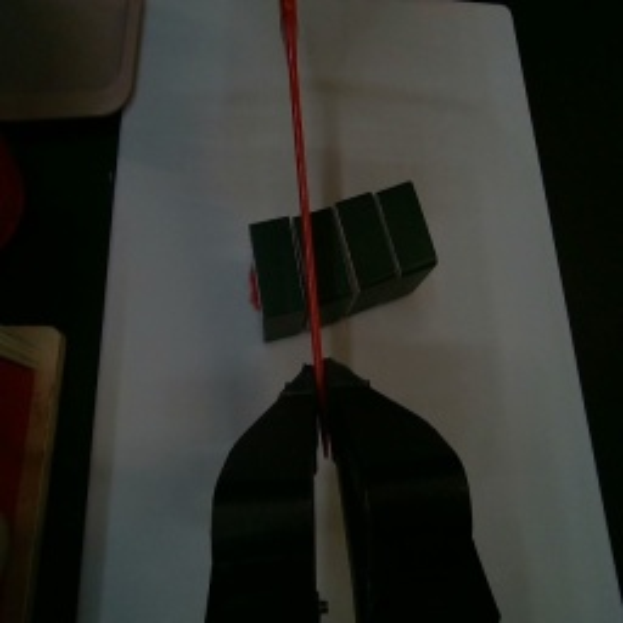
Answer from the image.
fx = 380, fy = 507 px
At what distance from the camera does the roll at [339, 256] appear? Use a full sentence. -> From where the picture was taken, the roll at [339, 256] is about 0.176 m away.
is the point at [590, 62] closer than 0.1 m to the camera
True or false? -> false
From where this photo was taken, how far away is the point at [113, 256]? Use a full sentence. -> The point at [113, 256] appears at a camera distance of 0.201 m.
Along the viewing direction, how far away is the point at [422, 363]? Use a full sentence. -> The camera sees the point at [422, 363] at a depth of 0.201 m.
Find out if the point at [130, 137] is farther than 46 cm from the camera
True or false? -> false
